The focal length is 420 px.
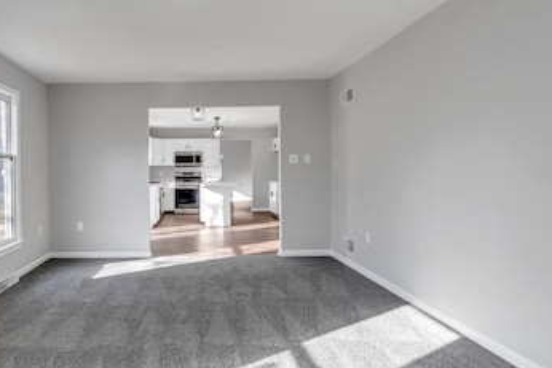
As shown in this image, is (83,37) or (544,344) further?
(83,37)

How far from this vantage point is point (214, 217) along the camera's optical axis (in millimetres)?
8221

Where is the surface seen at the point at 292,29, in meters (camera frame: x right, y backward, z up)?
(0.10, -3.55, 1.28)

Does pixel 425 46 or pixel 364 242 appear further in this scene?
pixel 364 242

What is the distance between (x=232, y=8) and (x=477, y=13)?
1564 millimetres

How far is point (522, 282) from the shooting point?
271cm

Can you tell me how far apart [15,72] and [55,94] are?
0.97 m

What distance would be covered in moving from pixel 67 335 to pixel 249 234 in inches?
184

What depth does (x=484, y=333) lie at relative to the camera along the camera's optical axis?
3008mm

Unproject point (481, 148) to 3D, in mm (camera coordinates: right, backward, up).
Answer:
(1237, -2999, 227)

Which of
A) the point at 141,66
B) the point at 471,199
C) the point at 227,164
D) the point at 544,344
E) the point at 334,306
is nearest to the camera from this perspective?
the point at 544,344

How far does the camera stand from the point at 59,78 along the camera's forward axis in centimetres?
466

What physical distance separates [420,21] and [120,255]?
4129mm

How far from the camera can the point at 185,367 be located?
94.0 inches

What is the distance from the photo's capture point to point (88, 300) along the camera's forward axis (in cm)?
341

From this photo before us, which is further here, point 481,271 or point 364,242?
point 364,242

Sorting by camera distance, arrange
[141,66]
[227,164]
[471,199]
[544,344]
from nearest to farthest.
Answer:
[544,344]
[471,199]
[141,66]
[227,164]

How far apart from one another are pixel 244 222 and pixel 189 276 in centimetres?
454

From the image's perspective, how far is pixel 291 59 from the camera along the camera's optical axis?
453 centimetres

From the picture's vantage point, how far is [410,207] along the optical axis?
12.5 ft

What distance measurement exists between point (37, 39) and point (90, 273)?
2483 millimetres

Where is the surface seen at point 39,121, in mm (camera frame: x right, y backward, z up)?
(-2886, -4602, 759)

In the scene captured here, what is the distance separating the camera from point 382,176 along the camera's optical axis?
4306mm
